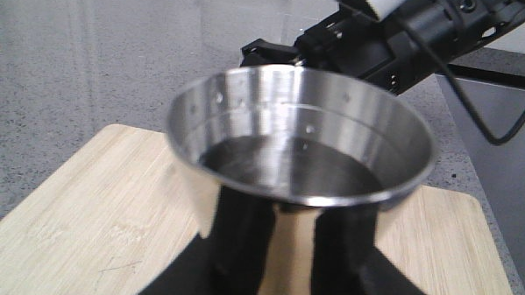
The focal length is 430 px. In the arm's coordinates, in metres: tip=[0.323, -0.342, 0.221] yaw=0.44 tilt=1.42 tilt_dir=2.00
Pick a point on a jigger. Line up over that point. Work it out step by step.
Jigger: at (298, 143)
Where the gripper would land: (279, 239)
Offset right in the image ~ 0.002 m
Offset up in the image ~ 0.002 m
Image right, in the arm's axes = (cos(yaw), sin(yaw)) = (cos(0.44), sin(0.44)) = (0.905, 0.426)
Image up, in the arm's axes = (-sin(yaw), cos(yaw)) = (-0.426, 0.905)
Move = offset right * image right + offset up * image up = 0.002 * (0.905, 0.426) + 0.002 * (-0.426, 0.905) = (0.001, 0.003) m
Goal = tip + move = (0.323, -0.342) + (0.001, 0.003) = (0.324, -0.339) m
Distance to move = sqrt(0.001**2 + 0.003**2) = 0.003 m
Lined up before moving (within 0.02 m)? 0.003 < 0.02, so yes
